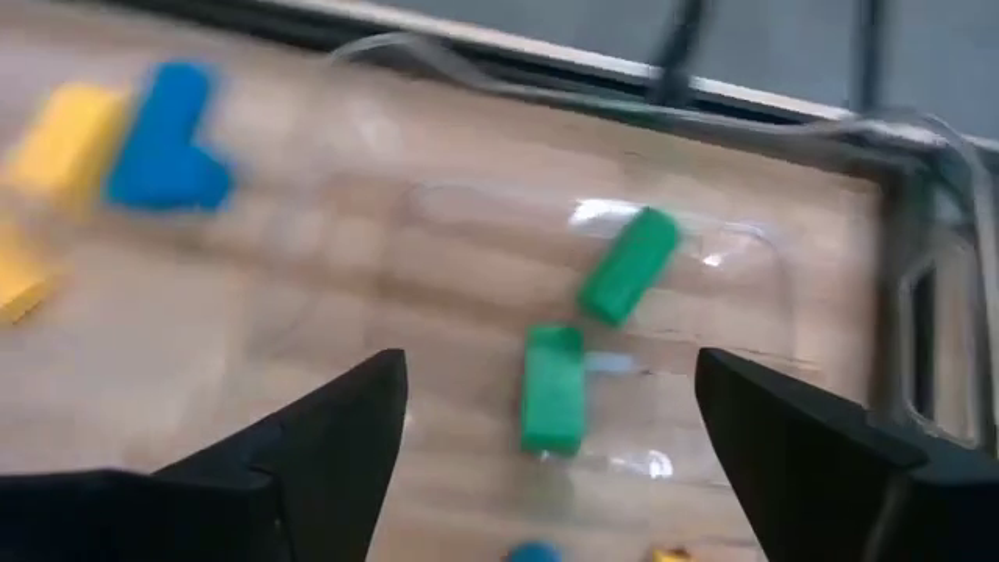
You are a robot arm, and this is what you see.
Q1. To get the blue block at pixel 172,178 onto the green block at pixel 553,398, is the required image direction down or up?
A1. Down

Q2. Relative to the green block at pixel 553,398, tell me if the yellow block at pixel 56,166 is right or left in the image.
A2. Left

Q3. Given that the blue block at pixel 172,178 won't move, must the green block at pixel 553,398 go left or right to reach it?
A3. Left

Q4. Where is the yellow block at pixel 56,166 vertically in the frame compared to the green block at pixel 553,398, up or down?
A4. Up

